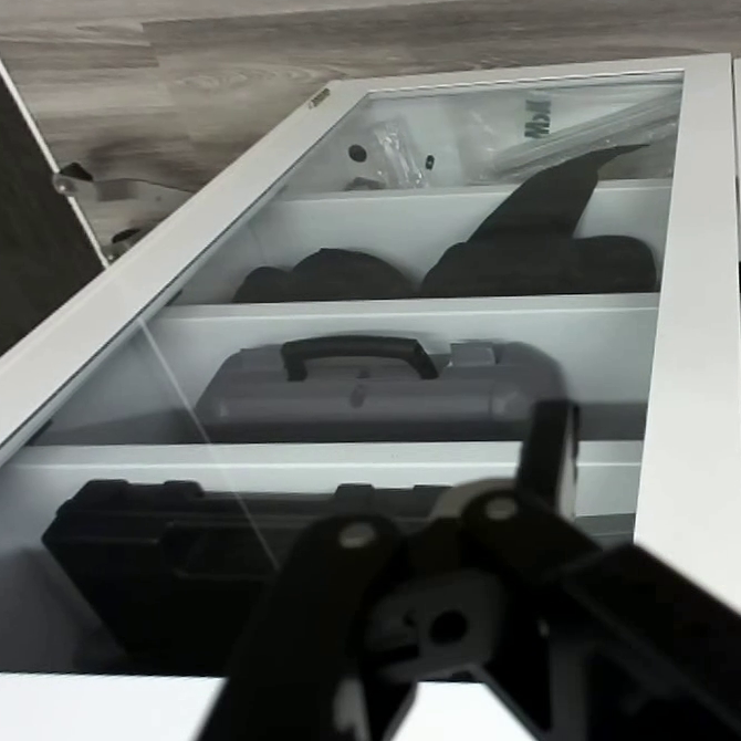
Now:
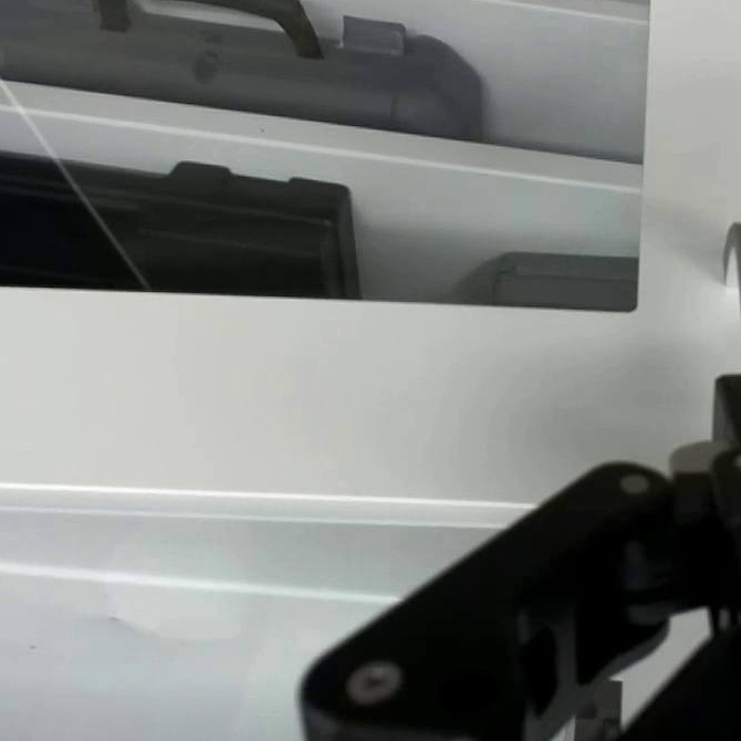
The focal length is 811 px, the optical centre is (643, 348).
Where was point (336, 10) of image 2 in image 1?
[447, 336]
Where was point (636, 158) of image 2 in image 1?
hidden
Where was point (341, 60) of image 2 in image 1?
[450, 377]
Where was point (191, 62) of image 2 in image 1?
[347, 395]
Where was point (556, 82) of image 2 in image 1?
[615, 358]
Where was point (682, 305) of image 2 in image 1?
hidden
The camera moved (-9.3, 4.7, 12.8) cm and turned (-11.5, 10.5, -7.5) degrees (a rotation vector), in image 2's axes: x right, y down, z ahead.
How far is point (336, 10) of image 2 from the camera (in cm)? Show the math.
In image 1: (447, 336)
Lens distortion: small
Without the rotation = (447, 336) rotated by (11.5, -10.5, 7.5) degrees = (287, 126)
Shift in y = 126 − 10 = 116 px
Pixels from centre = 126 − 348 = -222 px
Depth = (focal length × move down − pixels from centre × move ahead) / shift = (811 × 4.7 − (-222) × 12.8) / 116 = (3811.7 − (-2841.6)) / 116 = 6653.3 / 116 = 57.4 cm
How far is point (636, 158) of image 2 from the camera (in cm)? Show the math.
In image 1: hidden, so can't triangulate
Estimated depth ≈ 66.8 cm
